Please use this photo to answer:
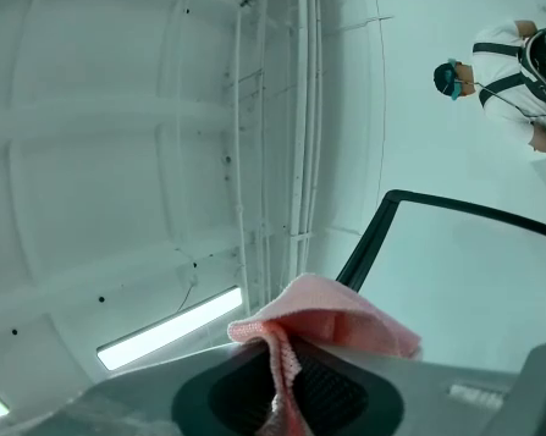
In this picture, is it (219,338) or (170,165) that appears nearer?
(170,165)

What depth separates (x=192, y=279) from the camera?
6.723 ft

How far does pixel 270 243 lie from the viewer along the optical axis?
92.32 inches

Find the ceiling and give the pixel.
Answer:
[65,147]

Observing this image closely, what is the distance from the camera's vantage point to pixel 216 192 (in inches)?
87.83

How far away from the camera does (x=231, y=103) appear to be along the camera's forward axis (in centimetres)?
214.1

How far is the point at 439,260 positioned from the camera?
12.4 cm

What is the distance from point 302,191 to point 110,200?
1.831 m

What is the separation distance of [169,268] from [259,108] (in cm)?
194.7

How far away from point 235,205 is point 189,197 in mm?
623

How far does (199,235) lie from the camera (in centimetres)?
210.0

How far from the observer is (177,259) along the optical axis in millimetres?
1904

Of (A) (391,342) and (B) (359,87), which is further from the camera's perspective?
(B) (359,87)

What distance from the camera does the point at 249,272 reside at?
247.0 cm

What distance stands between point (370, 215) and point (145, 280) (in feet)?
8.167

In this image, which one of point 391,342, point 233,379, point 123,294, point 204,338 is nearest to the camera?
point 233,379

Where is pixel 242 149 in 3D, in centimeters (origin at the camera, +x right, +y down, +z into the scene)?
(-39.2, -89.1, 234.2)

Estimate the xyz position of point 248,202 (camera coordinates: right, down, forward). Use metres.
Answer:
(-0.330, -0.218, 2.501)
